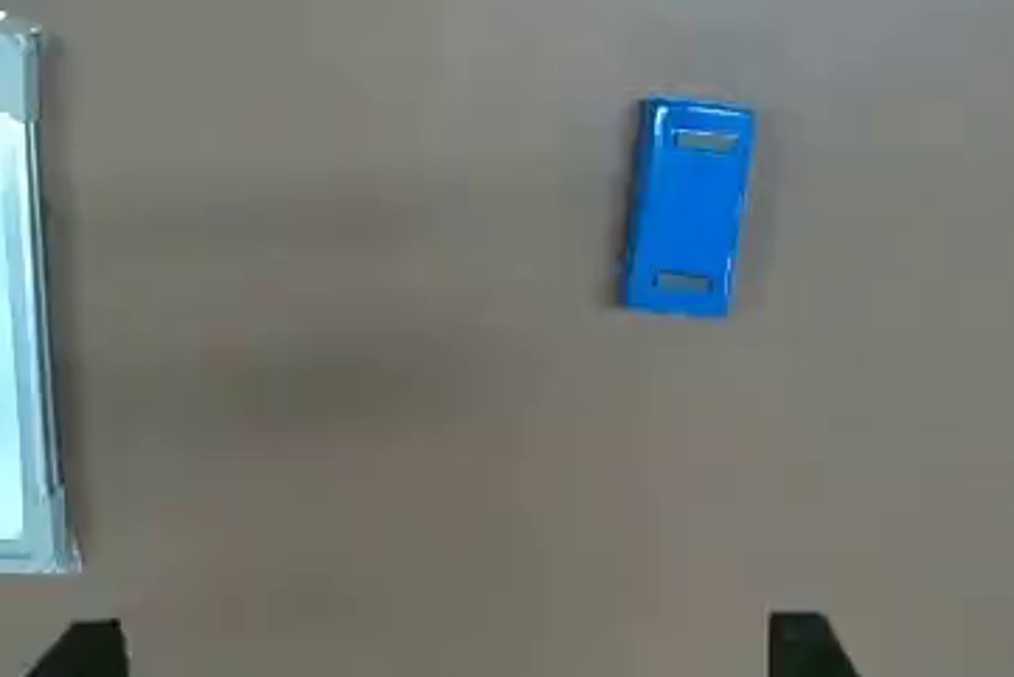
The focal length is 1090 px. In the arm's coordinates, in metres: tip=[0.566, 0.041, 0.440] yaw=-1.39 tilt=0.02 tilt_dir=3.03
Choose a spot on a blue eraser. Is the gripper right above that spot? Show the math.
Blue eraser: at (689, 209)
Going straight down, the gripper lands at: (510, 230)
Error right in the image ≈ 0.090 m
Error up in the image ≈ 0.015 m
Image right, in the arm's axes = (cos(yaw), sin(yaw)) = (cos(-1.39), sin(-1.39)) = (0.180, -0.984)
Image up, in the arm's axes = (-sin(yaw), cos(yaw)) = (0.984, 0.180)
Move = error right × image right + error up × image up = 0.090 × (0.180, -0.984) + 0.015 × (0.984, 0.180) = (0.031, -0.086) m
New position = tip + move = (0.566, 0.041) + (0.031, -0.086) = (0.597, -0.045) m
Length of the move = √(0.031² + (-0.086)²) = 0.091 m
Lined up (within 0.02 m)? 0.091 ≥ 0.02, so no
